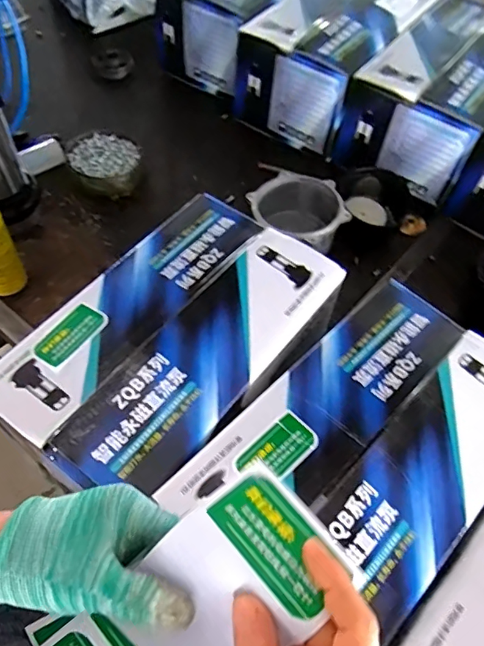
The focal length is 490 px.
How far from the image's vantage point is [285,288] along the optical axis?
0.610 m

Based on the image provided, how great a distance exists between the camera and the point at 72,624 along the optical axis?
1.008ft

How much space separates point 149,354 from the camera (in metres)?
0.538

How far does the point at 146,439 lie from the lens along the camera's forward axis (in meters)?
0.487

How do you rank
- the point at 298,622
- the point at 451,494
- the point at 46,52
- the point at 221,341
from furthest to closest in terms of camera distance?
the point at 46,52 > the point at 221,341 > the point at 451,494 > the point at 298,622

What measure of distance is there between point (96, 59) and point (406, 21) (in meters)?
0.669

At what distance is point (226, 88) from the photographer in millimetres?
1136

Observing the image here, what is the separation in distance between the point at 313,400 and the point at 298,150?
668mm

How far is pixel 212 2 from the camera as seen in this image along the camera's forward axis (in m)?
1.033

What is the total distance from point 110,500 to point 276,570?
11.2 centimetres

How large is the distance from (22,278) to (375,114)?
0.670 m

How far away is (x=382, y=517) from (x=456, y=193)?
0.671 m

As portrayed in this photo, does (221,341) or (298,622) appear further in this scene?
(221,341)

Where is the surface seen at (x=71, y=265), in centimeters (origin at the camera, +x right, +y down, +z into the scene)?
(-29.4, -9.6, 84.6)

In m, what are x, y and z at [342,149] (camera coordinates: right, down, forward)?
(0.195, -0.334, 1.011)

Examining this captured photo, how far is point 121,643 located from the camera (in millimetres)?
301

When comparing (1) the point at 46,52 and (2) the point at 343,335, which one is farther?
(1) the point at 46,52

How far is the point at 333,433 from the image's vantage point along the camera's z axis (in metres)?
0.499

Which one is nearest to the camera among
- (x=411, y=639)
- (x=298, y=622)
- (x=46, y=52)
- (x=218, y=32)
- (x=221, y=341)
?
(x=298, y=622)

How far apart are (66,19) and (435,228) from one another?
1.062 meters

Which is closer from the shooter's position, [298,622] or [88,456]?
[298,622]

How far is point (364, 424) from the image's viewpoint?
505mm

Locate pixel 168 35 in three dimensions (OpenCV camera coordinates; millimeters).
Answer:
(-162, -617, 1133)
